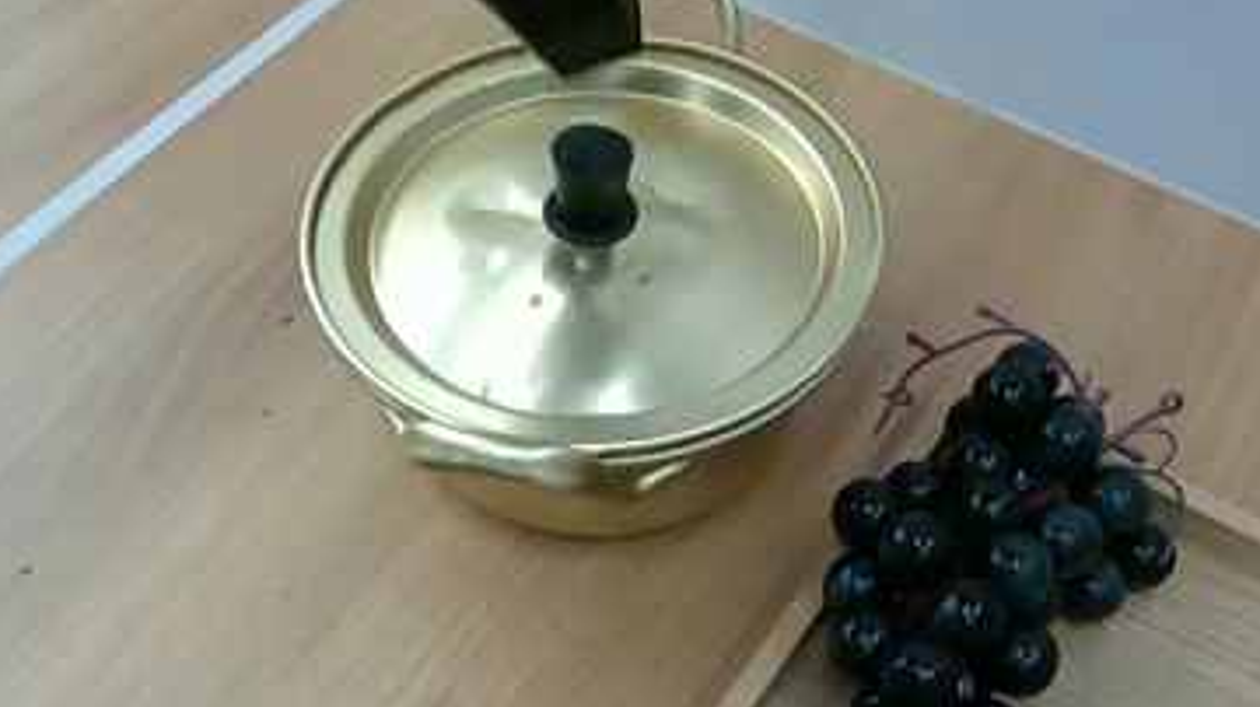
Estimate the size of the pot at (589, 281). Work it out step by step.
Actual size: about 16.5 cm
Opposite edges: (471, 57), (747, 479)
Apparent size = sqrt((747 - 471)^2 + (479 - 57)^2) = 504 px
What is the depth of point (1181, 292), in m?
0.49
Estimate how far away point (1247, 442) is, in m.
0.46
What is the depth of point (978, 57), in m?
0.53
